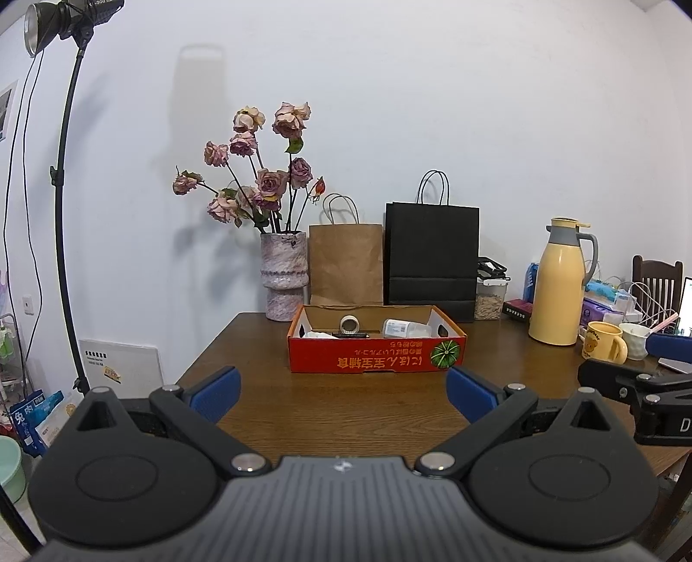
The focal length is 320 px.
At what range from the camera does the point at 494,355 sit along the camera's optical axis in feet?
2.109

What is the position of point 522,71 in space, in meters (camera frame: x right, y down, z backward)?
(0.628, -0.765, -0.815)

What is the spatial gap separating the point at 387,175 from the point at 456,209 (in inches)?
8.88

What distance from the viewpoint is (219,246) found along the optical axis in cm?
93.4

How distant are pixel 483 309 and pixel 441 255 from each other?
0.215 meters

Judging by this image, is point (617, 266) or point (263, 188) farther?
point (617, 266)

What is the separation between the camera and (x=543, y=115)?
2.790ft

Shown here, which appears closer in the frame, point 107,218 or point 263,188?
point 263,188

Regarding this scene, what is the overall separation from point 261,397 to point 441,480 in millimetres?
476

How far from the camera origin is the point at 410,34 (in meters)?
0.793

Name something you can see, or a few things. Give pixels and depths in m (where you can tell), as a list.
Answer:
- tall stand (48,23)
- white wall (475,108): 0.852 m

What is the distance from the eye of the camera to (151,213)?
903 mm

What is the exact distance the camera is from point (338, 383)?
0.537 m

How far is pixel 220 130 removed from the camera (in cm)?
85.5

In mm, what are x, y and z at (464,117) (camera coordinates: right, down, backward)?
(378, -537, -860)

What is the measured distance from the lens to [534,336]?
0.720 meters

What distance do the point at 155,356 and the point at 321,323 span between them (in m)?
0.675

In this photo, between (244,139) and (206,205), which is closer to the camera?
(244,139)
